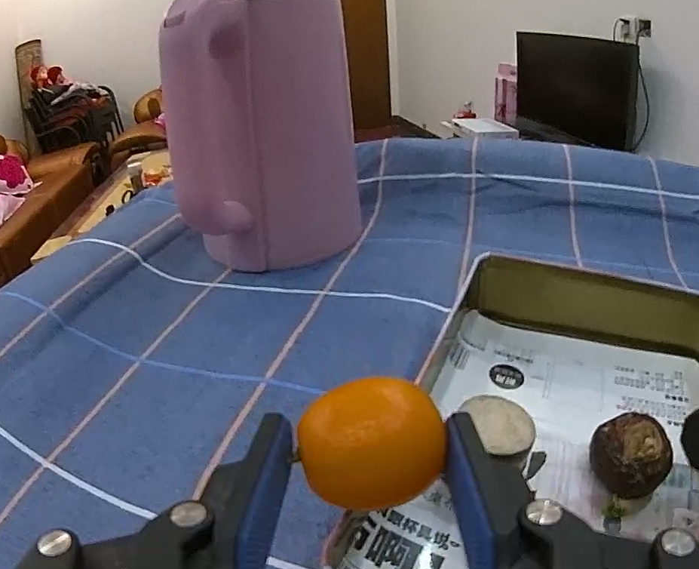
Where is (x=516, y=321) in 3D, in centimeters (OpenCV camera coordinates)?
(9.9, 2.1, 26.3)

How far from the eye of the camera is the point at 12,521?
14.9 cm

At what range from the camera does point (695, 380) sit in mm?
199

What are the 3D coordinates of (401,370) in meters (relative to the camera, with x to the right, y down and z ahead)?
(0.027, 0.044, 0.235)

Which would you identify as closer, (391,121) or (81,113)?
(81,113)

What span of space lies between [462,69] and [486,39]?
0.392 metres

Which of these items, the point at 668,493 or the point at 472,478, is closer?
the point at 472,478

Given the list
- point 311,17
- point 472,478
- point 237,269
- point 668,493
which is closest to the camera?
point 472,478

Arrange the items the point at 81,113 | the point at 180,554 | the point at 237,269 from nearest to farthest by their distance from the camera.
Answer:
the point at 180,554, the point at 237,269, the point at 81,113

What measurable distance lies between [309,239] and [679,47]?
1.590 meters

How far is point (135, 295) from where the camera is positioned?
1.023 ft

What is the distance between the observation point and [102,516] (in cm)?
16.1

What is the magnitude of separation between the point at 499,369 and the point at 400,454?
14.4 cm

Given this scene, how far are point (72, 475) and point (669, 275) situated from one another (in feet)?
1.369

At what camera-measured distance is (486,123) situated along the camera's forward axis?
2124mm

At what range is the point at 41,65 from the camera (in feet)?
10.344

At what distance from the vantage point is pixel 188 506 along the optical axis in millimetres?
77

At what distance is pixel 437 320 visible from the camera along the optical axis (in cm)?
27.2

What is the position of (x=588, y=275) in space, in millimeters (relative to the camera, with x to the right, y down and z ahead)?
(130, -6, 227)

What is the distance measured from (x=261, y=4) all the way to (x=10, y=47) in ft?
14.631

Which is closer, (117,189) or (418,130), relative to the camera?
(117,189)

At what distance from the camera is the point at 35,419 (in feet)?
0.670

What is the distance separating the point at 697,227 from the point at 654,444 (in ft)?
0.935
